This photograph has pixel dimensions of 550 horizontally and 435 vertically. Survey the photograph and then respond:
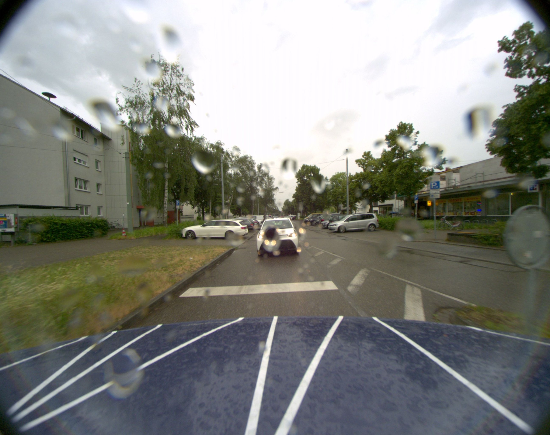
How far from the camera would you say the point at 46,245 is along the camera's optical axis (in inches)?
465

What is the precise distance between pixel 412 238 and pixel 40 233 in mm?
22693

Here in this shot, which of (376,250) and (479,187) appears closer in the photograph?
(376,250)

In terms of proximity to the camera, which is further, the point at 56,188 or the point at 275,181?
the point at 275,181

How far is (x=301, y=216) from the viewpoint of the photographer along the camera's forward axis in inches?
2608

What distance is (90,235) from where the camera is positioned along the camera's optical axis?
14823 mm

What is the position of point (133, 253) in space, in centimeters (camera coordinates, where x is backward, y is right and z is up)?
(-930, -684, -165)

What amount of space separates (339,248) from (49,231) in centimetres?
1761

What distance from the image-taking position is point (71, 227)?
13425 millimetres

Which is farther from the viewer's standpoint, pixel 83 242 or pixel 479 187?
pixel 479 187

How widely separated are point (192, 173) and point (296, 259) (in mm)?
15394

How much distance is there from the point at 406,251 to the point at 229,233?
10839 millimetres

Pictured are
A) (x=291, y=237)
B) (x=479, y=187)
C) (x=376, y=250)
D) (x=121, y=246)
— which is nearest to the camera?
(x=291, y=237)

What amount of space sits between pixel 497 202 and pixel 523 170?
9.67 metres

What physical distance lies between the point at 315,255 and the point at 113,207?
26640 mm

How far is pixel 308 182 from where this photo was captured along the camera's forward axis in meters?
42.2

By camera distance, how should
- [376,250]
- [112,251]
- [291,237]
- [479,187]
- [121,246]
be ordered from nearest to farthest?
[291,237], [376,250], [112,251], [121,246], [479,187]

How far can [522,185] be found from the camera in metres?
15.6

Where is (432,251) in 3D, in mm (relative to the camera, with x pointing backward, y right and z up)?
(-8592, 6959, -1418)

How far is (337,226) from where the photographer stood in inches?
669

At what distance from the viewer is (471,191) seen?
19771mm

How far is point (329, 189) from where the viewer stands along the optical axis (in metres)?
46.2

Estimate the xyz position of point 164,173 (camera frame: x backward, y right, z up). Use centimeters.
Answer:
(-1861, -1077, 440)
